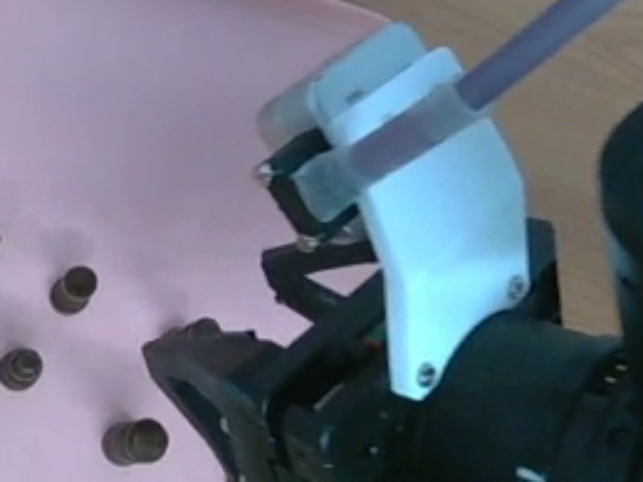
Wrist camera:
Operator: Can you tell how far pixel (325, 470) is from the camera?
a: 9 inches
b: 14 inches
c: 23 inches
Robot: a
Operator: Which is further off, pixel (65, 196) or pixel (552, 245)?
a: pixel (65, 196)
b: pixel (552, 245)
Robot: a
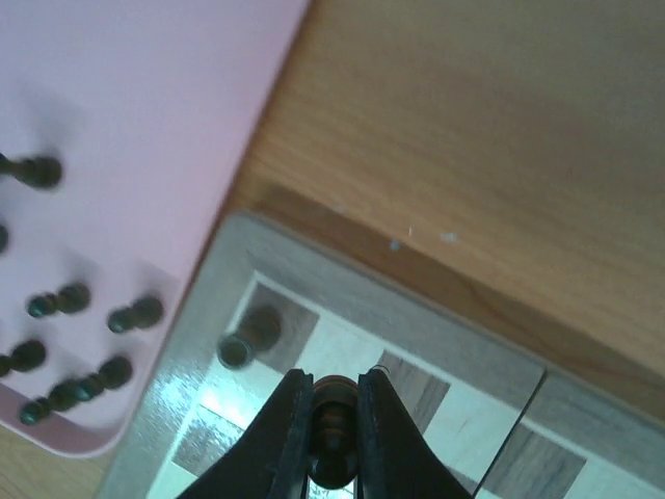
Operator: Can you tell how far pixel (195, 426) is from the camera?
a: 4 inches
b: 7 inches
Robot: b
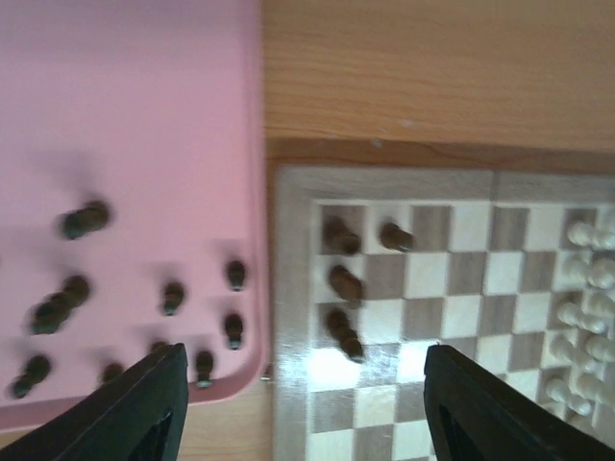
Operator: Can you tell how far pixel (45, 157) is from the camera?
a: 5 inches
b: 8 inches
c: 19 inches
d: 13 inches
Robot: b
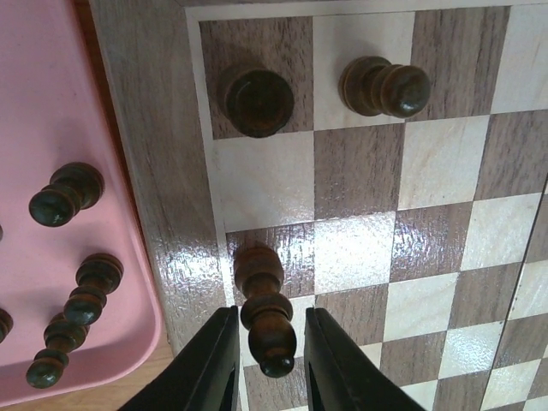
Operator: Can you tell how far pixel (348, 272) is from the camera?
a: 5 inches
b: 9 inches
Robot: a
